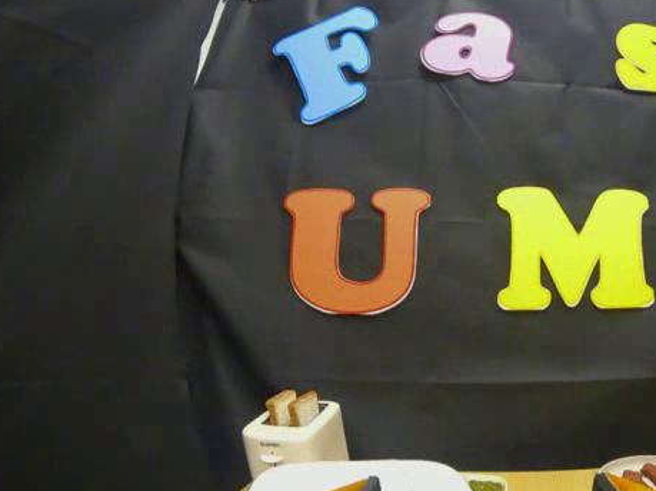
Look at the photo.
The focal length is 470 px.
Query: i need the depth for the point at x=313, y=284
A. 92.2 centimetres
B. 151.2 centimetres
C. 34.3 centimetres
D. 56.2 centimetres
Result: A
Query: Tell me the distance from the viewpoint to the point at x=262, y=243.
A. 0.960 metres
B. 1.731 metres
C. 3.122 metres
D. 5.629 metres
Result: A
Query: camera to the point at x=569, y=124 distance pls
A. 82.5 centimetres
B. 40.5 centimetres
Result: A
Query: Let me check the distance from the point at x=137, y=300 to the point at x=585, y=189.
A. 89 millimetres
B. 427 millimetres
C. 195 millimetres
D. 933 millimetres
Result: D
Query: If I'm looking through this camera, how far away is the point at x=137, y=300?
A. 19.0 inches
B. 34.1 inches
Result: B
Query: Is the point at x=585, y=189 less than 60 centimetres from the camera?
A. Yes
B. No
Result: B
